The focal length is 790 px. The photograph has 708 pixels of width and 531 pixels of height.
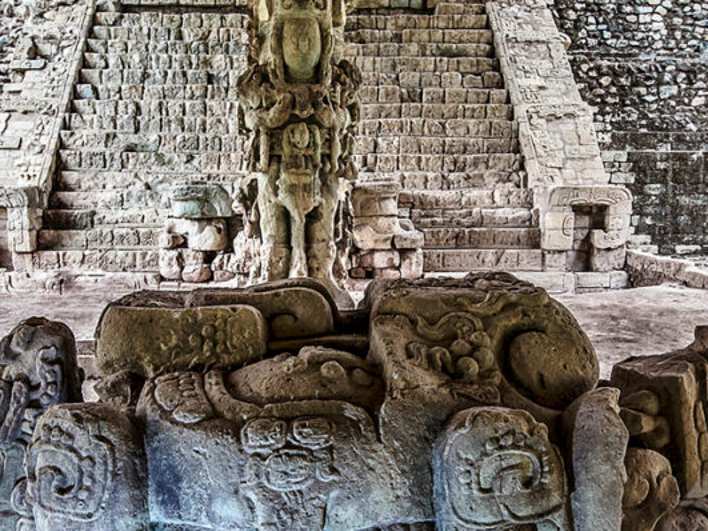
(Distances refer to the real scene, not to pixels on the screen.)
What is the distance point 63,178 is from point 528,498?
8.62 meters

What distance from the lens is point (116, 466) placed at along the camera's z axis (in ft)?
5.81

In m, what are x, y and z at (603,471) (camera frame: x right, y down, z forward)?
(0.58, 0.48, 1.77)

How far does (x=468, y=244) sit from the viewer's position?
838 cm

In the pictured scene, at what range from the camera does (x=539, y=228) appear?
27.6ft

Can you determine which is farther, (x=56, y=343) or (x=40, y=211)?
(x=40, y=211)

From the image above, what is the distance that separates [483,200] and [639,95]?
4.33m

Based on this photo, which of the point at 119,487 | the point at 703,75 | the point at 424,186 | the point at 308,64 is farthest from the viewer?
the point at 703,75

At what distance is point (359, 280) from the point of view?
25.3 ft

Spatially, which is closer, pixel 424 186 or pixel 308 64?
pixel 308 64

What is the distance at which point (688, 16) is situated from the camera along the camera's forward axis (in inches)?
499

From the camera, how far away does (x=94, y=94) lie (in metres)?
10.2

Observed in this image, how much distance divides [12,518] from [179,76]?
893 centimetres

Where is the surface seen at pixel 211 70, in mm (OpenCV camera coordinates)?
(-1833, -2492, 10445)

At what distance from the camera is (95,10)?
11172mm

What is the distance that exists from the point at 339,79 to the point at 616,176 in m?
5.75

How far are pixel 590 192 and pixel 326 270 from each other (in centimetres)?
349

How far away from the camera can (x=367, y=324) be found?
8.00 feet

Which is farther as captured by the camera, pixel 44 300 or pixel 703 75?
pixel 703 75

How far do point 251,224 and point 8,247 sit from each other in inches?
138

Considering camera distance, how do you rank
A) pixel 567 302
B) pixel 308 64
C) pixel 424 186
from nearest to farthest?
1. pixel 308 64
2. pixel 567 302
3. pixel 424 186

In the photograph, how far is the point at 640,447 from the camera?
1984 mm

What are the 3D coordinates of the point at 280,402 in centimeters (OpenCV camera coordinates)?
(-18, 33, 188)
